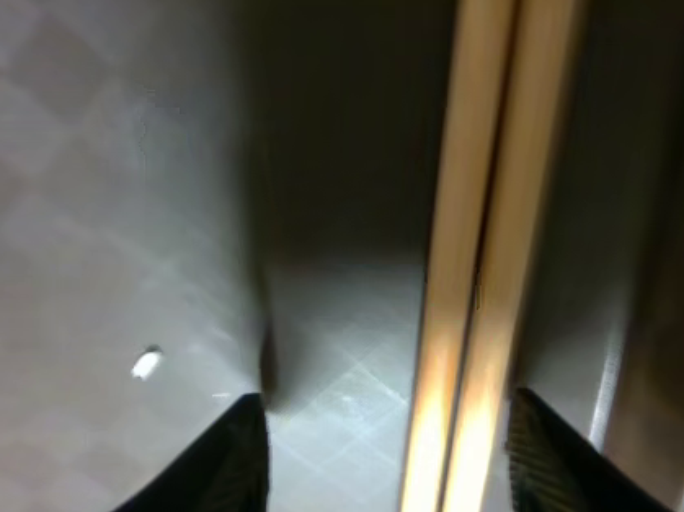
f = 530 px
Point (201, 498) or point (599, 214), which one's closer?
point (201, 498)
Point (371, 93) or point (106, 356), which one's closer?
point (371, 93)
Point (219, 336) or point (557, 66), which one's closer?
point (557, 66)
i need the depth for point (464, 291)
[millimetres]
89 millimetres
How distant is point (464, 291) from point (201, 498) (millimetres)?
50 millimetres
